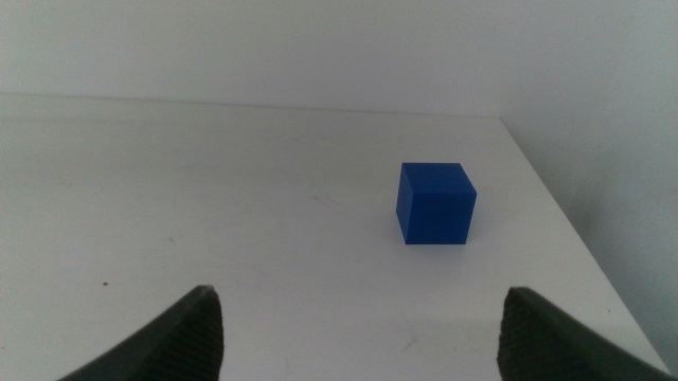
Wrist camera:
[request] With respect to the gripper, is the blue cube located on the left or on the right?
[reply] I'd say right.
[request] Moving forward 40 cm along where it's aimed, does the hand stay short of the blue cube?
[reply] no
